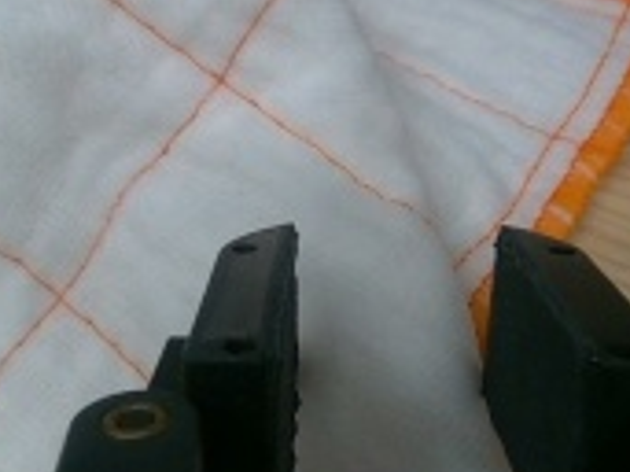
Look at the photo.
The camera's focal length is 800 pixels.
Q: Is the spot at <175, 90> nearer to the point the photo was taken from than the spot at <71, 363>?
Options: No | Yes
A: No
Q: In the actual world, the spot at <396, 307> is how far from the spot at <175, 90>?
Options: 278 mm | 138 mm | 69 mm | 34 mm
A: 69 mm
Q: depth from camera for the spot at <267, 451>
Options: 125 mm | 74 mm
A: 74 mm
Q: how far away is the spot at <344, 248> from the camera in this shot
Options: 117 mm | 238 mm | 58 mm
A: 117 mm
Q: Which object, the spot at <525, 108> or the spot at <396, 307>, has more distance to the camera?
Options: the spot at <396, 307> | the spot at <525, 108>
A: the spot at <525, 108>
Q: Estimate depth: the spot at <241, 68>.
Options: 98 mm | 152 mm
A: 152 mm
